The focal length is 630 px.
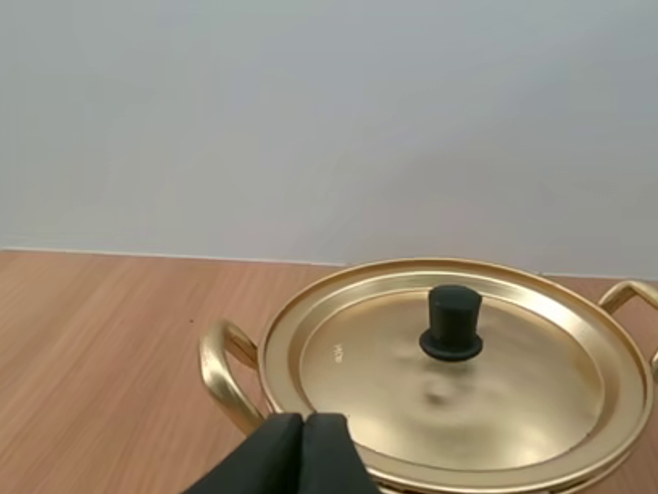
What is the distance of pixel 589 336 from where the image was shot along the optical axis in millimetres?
283

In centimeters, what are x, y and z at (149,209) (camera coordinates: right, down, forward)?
(-13.9, -2.9, 50.1)

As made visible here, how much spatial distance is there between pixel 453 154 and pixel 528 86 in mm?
69

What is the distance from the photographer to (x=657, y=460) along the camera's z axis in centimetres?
30.5

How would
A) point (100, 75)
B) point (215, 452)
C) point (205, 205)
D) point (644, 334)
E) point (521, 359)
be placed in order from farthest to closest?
point (205, 205), point (100, 75), point (644, 334), point (215, 452), point (521, 359)

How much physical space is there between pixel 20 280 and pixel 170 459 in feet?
0.789

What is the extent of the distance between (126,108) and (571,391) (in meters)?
0.364

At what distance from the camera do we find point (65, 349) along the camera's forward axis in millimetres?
402

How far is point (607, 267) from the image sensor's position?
1.576 feet

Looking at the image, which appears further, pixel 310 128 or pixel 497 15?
pixel 310 128

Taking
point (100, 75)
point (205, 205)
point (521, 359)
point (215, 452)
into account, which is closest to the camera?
point (521, 359)

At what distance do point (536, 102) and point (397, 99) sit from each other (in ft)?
0.317

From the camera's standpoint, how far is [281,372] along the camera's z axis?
0.259 meters

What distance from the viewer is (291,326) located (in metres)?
0.290

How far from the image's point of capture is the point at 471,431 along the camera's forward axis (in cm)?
22.7

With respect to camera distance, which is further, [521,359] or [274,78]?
[274,78]

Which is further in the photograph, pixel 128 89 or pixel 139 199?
pixel 139 199

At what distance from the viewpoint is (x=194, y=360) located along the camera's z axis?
39.0 cm

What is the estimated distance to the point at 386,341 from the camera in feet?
0.912

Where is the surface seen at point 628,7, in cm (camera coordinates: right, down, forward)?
(19.4, -15.6, 40.0)

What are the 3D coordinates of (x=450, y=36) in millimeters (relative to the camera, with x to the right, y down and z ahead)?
(82, -140, 421)

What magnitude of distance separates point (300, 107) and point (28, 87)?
0.196 meters

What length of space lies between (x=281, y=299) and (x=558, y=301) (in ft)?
0.700
